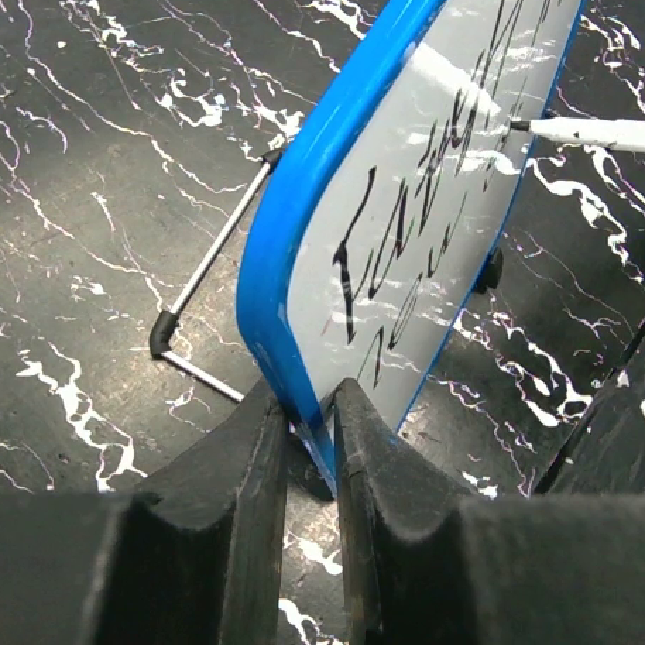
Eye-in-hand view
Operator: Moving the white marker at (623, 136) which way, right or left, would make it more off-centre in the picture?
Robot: right
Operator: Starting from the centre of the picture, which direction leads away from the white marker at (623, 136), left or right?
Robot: left
